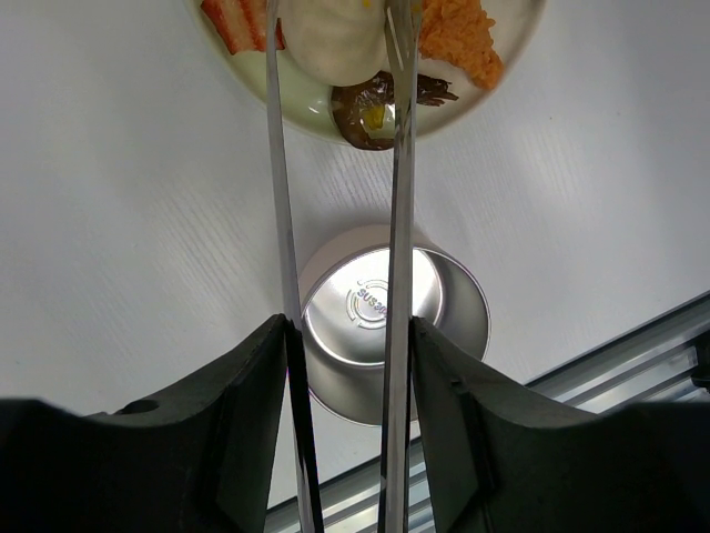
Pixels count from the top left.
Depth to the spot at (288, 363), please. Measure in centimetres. 14.3
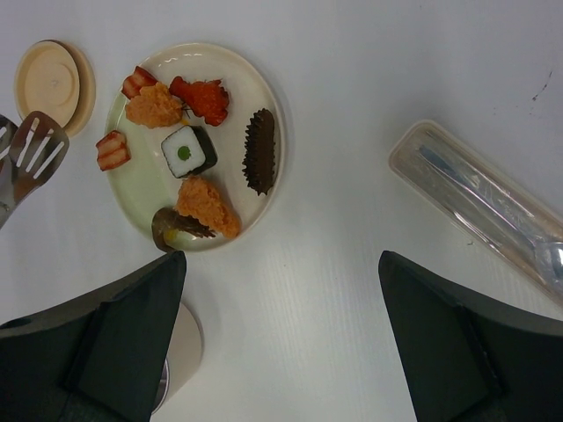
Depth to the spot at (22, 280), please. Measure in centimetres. 45.8
